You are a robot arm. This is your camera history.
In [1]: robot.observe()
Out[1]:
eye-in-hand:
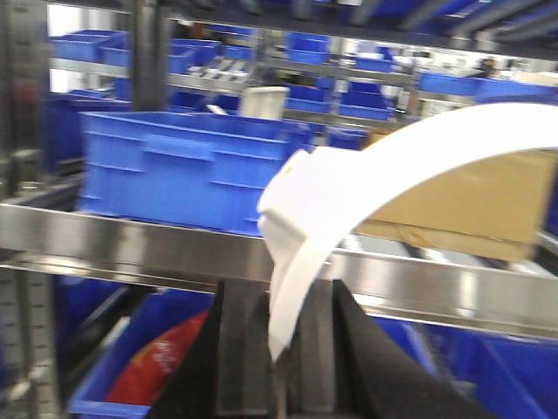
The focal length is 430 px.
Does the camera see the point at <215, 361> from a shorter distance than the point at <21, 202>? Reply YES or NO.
YES
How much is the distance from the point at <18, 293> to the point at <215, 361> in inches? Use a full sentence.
Going straight from the point at <18, 293> to the point at <215, 361> covers 26.5 inches.
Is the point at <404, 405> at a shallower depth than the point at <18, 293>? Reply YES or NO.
YES
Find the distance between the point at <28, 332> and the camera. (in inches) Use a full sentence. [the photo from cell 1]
The z-distance from the camera to the point at <28, 332> is 27.9 inches.
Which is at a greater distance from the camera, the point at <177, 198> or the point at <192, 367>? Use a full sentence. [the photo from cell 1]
Of the two, the point at <177, 198> and the point at <192, 367>, the farther is the point at <177, 198>.
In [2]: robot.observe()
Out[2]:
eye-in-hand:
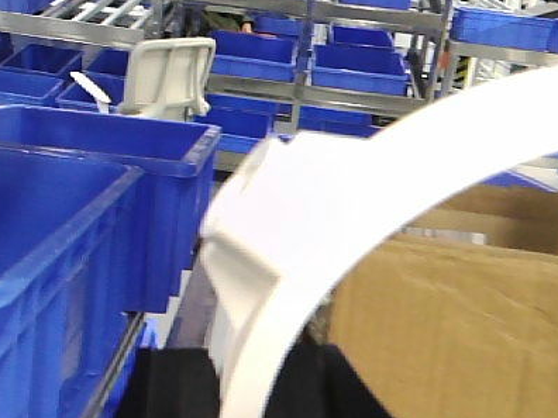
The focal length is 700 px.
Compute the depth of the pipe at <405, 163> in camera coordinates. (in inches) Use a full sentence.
The pipe at <405, 163> lies at roughly 4.1 inches from the camera.
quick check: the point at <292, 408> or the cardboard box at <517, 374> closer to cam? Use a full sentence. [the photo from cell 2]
Weighing the point at <292, 408> against the cardboard box at <517, 374> for camera distance, the nearer is the point at <292, 408>.
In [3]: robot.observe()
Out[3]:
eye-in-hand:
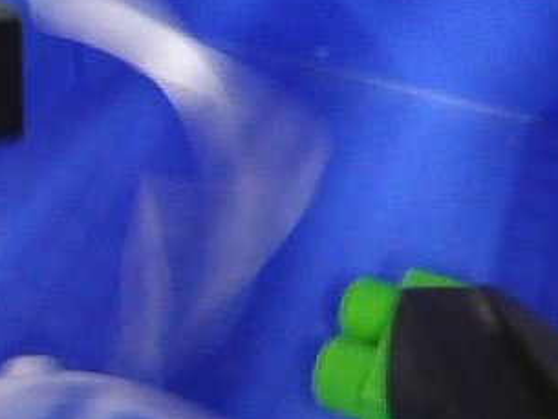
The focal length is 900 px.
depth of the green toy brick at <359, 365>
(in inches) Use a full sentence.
The camera sees the green toy brick at <359, 365> at a depth of 13.5 inches.
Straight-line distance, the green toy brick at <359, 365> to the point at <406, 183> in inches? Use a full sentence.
The distance of the green toy brick at <359, 365> from the point at <406, 183> is about 4.7 inches.
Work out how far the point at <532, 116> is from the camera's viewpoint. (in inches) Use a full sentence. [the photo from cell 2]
The photo places the point at <532, 116> at a depth of 4.3 inches.
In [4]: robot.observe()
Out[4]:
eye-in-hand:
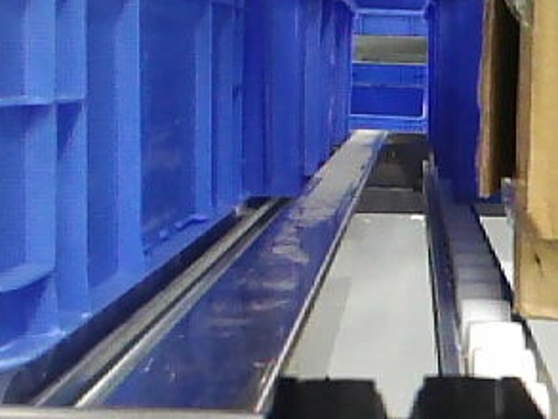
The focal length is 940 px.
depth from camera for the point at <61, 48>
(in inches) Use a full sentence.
The distance from the camera to the point at <61, 48> is 12.8 inches.
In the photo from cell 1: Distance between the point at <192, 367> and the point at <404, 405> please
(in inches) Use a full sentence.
The real-world distance between the point at <192, 367> and the point at <404, 405> is approximately 1.6 inches.
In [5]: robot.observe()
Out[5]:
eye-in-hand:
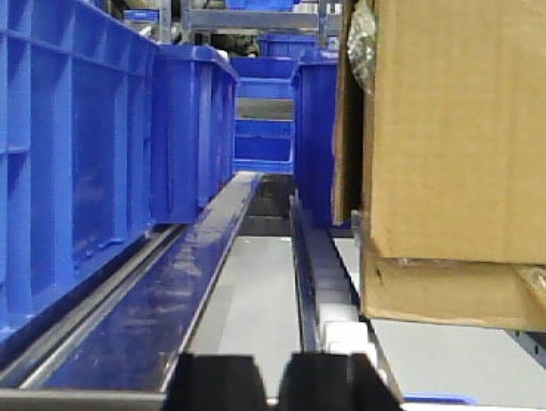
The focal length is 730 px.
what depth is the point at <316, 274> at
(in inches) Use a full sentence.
Along the camera's viewing axis, the point at <316, 274> is 19.9 inches out.
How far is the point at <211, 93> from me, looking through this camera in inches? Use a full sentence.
The point at <211, 93> lies at roughly 30.2 inches from the camera.
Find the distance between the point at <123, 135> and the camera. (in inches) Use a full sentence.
The z-distance from the camera to the point at <123, 135> is 21.5 inches.
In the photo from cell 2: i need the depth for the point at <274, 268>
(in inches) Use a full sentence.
The depth of the point at <274, 268> is 3.9 inches.
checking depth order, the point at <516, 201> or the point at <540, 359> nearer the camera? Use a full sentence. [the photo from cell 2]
For the point at <516, 201> versus the point at <540, 359>, closer to the camera is the point at <540, 359>.
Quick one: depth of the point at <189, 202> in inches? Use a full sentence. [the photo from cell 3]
Measured from the camera, the point at <189, 202> is 16.6 inches away.
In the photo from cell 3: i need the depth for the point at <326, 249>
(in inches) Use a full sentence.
The estimated depth of the point at <326, 249> from the camera is 16.0 inches.
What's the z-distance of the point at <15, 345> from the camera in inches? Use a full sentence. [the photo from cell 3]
From the lens, the point at <15, 345> is about 14.5 inches away.
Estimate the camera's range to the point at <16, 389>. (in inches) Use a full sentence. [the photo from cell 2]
The estimated depth of the point at <16, 389> from the camera is 13.8 inches.
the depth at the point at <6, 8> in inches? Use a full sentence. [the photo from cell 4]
The point at <6, 8> is at a depth of 11.5 inches.
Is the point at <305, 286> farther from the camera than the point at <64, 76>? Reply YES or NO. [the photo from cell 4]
YES
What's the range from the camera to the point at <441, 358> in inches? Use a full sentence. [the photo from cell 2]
The estimated depth of the point at <441, 358> from the camera is 15.9 inches.
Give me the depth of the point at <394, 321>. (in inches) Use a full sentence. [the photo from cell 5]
From the lens, the point at <394, 321> is about 15.4 inches away.
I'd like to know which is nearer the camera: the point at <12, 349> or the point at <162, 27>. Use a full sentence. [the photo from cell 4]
Of the point at <12, 349> and the point at <162, 27>, the lower depth value goes to the point at <12, 349>.
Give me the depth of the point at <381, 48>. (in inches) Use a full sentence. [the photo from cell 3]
The range from the camera to the point at <381, 48> is 19.0 inches.
